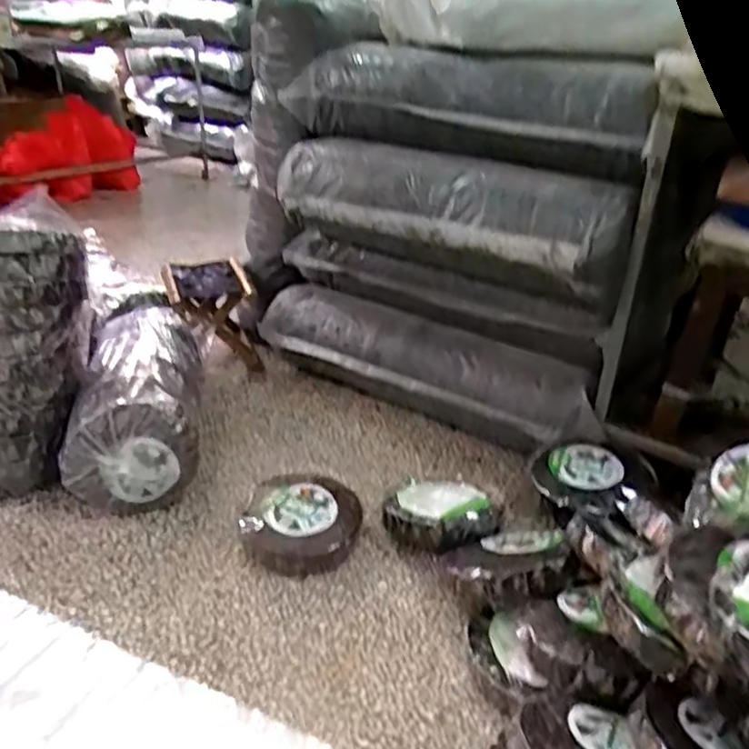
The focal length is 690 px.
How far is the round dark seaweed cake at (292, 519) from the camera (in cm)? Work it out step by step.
Opposite edges: (237, 523), (362, 523)
Actual size ≈ 20.4 cm
Size in the image = 362 − 237 = 125 px
Distance = focal length × actual size ÷ size in the image = 690 × 20.4 ÷ 125 = 112.6 cm
